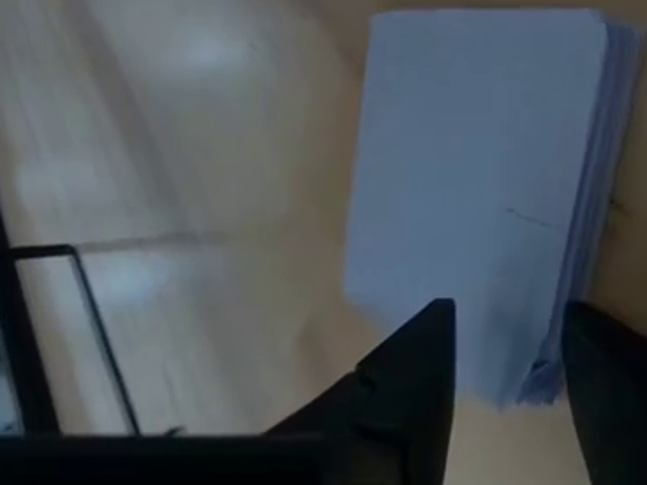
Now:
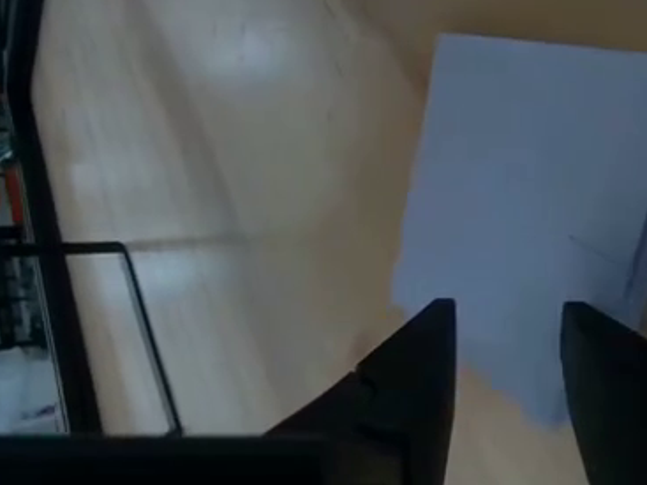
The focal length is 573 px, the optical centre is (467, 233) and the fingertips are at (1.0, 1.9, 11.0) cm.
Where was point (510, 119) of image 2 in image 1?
[444, 96]
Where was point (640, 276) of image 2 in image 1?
[580, 239]
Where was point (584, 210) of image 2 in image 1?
[517, 183]
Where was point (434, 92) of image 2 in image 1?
[370, 74]
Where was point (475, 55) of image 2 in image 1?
[408, 34]
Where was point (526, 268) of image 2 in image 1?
[464, 247]
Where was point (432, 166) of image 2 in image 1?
[371, 151]
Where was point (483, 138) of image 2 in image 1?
[419, 118]
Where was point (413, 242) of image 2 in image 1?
[355, 229]
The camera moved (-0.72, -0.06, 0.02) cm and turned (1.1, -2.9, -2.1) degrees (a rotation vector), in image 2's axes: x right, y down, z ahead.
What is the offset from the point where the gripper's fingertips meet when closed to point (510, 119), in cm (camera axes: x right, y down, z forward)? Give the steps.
Same point in image 1: (444, 96)
Lens distortion: small
Without the rotation = (444, 96) rotated by (-1.1, 2.9, 2.1) degrees = (478, 107)
Disparity in x = 478 − 510 = -32 px
Pixels from centre = 478 − 467 = 11 px
Depth = (focal length × move right − pixels from centre × move ahead) / disparity = (573 × (-0.72) − 11 × 0.02) / (-32) = (-412.56 − 0.22) / (-32) = -412.78 / (-32) = 12.9 cm
Right of the camera = (x − centre x) × depth / focal length = (510 − 467) × 12.9 / 573 = 1.0 cm
Down from the camera = (y − centre y) × depth / focal length = (119 − 233) × 12.9 / 573 = -2.6 cm
Offset = (right, down, depth) − fingertips = (1.0, -2.6, 12.9) − (1.0, 1.9, 11.0) = (0.0, -4.5, 1.9) cm
Between the fingers? no
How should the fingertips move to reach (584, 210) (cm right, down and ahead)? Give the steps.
Same point in image 1: (517, 183)
Lens distortion: small
Without the rotation = (517, 183) rotated by (-1.1, 2.9, 2.1) degrees = (548, 196)
Disparity in x = 548 − 584 = -36 px
Pixels from centre = 548 − 467 = 81 px
Depth = (focal length × move right − pixels from centre × move ahead) / disparity = (573 × (-0.72) − 81 × 0.02) / (-36) = (-412.56 − 1.62) / (-36) = -414.18 / (-36) = 11.5 cm
Right of the camera = (x − centre x) × depth / focal length = (584 − 467) × 11.5 / 573 = 2.3 cm
Down from the camera = (y − centre y) × depth / focal length = (210 − 233) × 11.5 / 573 = -0.5 cm
Offset = (right, down, depth) − fingertips = (2.3, -0.5, 11.5) − (1.0, 1.9, 11.0) = (1.3, -2.4, 0.5) cm
Between the fingers? no
